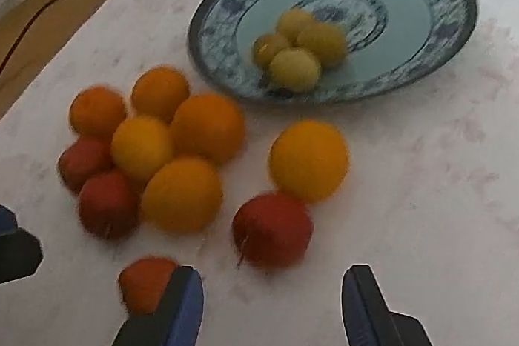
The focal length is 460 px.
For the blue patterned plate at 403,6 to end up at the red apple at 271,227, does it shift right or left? Left.
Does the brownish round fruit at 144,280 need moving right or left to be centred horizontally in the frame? Right.
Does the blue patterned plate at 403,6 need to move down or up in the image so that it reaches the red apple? Down.
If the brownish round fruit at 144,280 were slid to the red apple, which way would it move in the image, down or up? Up.
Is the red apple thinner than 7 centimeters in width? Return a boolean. True
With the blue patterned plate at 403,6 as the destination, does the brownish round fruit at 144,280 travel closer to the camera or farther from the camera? Farther.
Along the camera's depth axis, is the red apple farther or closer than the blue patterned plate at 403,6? Closer.
